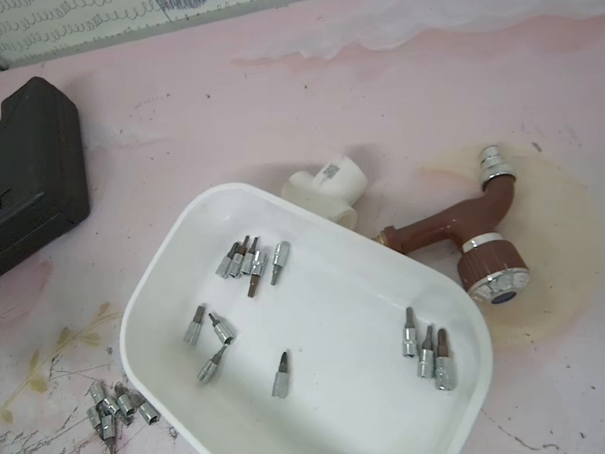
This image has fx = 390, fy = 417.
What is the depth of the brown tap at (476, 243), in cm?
25.2
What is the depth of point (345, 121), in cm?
36.1
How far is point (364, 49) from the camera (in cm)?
37.7
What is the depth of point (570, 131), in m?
0.28
